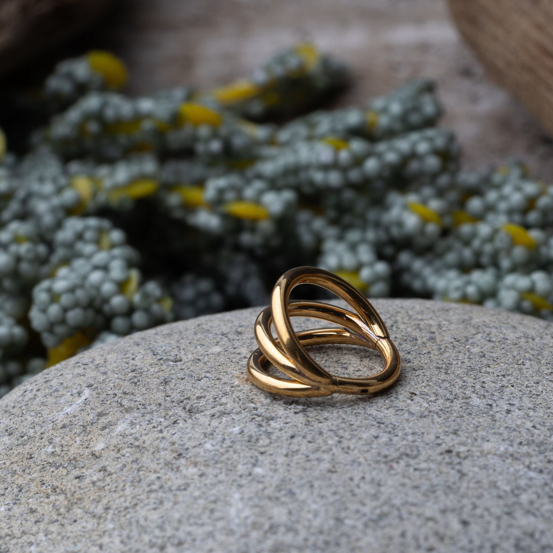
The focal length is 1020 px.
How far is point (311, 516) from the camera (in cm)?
6.4
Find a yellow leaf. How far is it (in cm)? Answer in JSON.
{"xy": [134, 189], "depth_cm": 10.2}
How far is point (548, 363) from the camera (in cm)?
7.6
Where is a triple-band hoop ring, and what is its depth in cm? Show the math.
Location: (298, 341)
Edge pixels: (254, 333), (395, 346)
Apparent size = sqrt((395 - 254)**2 + (346 - 333)**2) = 142 px
Actual size ~ 1.0 cm
Depth = focal length * actual size / apparent size = 1020 * 1.0 / 142 = 7.2 cm
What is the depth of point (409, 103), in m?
0.107
